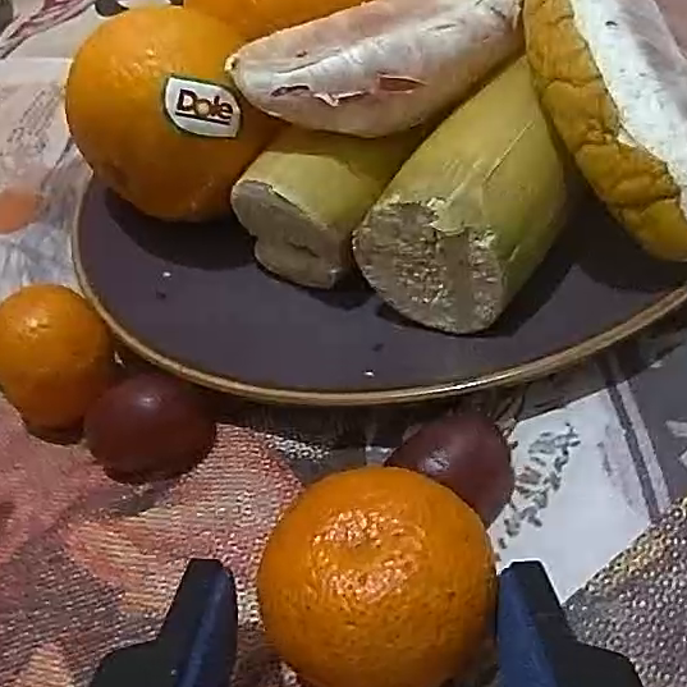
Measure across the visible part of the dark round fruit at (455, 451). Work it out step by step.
Physical size ≈ 2.0 cm
Edges: (418, 429), (513, 486)
Size in pixels = √((513 - 418)² + (486 - 429)²) = 111 px
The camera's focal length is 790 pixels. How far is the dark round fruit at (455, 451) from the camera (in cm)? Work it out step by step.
Depth = focal length · physical size / size in pixels = 790 · 2.0 / 111 = 14.2 cm
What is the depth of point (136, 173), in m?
0.19
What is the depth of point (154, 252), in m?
0.21
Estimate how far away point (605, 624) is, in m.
0.12
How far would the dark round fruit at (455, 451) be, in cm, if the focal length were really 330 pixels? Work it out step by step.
Depth = focal length · physical size / size in pixels = 330 · 2.0 / 111 = 5.9 cm
